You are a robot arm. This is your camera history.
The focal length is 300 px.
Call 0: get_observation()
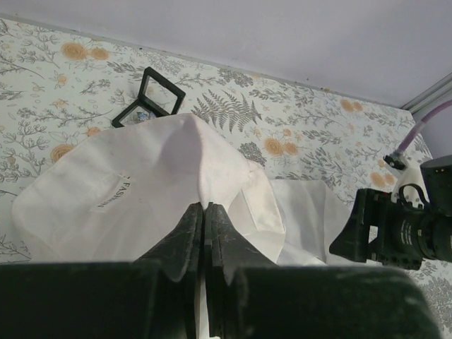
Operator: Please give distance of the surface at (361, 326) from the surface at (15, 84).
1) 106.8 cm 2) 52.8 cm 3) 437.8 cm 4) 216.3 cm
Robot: 2) 52.8 cm
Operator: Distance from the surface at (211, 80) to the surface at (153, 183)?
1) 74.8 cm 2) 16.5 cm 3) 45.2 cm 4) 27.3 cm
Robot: 3) 45.2 cm
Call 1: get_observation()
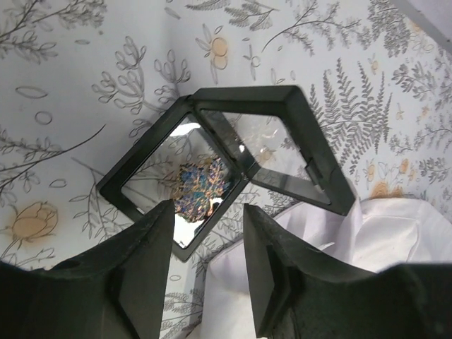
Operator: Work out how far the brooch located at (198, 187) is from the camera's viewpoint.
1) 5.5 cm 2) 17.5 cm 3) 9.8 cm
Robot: 2) 17.5 cm
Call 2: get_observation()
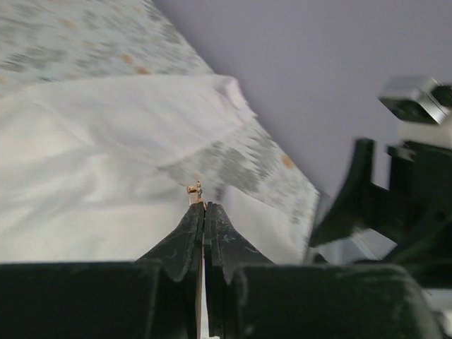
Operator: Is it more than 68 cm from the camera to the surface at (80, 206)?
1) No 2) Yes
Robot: 1) No
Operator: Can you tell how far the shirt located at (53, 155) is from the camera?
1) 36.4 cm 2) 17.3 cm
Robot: 1) 36.4 cm
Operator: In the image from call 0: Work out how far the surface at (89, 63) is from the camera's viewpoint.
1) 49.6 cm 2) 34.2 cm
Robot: 1) 49.6 cm
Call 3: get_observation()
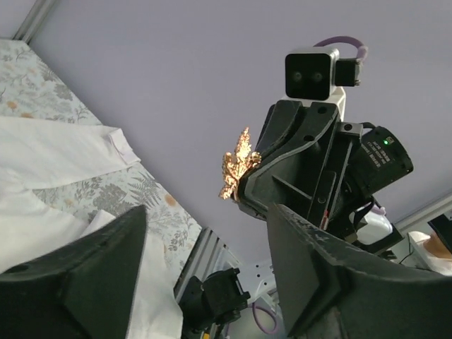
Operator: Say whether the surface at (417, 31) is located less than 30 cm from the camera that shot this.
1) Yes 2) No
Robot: 2) No
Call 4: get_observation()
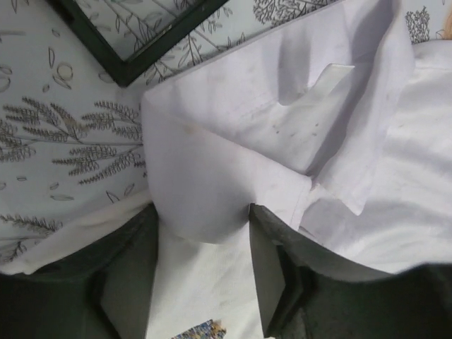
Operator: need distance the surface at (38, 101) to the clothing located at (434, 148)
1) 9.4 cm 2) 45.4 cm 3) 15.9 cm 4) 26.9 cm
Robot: 4) 26.9 cm
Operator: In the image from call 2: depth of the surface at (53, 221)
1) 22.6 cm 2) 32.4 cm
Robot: 2) 32.4 cm
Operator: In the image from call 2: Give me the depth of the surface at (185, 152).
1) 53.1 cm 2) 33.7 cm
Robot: 1) 53.1 cm
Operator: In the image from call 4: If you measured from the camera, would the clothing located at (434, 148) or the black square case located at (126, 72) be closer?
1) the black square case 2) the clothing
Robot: 1) the black square case
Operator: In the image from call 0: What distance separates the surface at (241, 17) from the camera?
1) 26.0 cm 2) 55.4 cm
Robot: 2) 55.4 cm
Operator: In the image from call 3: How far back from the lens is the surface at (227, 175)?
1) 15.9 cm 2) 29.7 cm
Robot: 1) 15.9 cm
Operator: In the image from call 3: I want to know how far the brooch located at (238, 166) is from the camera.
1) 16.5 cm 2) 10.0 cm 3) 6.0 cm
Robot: 1) 16.5 cm
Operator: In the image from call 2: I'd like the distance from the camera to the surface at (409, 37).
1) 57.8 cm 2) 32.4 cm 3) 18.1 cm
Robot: 1) 57.8 cm
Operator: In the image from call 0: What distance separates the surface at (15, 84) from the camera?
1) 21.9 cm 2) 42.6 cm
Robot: 2) 42.6 cm
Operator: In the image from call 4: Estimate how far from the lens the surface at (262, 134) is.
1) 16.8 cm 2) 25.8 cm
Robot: 1) 16.8 cm
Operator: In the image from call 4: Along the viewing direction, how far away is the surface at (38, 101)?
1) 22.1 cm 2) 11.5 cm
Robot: 2) 11.5 cm
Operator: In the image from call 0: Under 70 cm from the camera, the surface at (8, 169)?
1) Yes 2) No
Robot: 1) Yes
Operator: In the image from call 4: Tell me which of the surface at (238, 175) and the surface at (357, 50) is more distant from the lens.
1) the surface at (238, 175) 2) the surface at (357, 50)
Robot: 2) the surface at (357, 50)
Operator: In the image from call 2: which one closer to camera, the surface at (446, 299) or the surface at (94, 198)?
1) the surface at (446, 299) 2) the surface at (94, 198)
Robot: 2) the surface at (94, 198)
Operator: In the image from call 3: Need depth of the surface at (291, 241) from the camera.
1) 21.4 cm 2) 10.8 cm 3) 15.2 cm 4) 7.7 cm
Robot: 2) 10.8 cm
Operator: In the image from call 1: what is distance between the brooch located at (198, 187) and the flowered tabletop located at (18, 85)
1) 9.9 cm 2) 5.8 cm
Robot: 1) 9.9 cm
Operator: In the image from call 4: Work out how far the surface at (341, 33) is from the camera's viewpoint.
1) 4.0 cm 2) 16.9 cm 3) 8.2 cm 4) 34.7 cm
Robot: 2) 16.9 cm
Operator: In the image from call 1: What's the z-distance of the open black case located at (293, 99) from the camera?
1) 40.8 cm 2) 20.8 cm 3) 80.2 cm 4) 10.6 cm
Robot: 4) 10.6 cm
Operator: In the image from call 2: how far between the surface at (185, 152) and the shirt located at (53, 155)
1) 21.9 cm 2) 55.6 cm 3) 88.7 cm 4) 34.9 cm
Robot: 1) 21.9 cm
